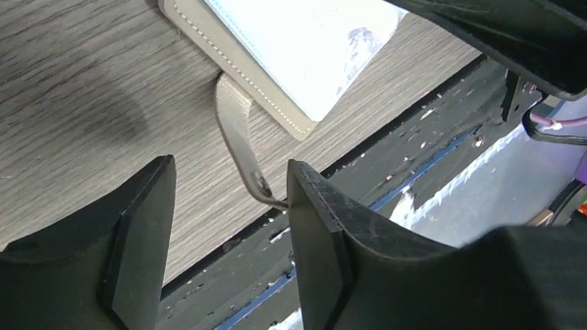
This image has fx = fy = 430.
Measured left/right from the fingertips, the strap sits 0.003 m right.
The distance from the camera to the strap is 0.163 m.
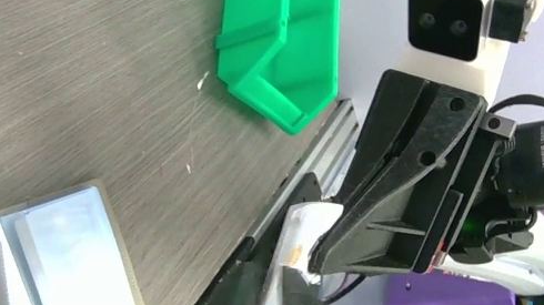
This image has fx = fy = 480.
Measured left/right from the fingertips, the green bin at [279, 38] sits 0.009 m right.
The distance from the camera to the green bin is 0.426 m.
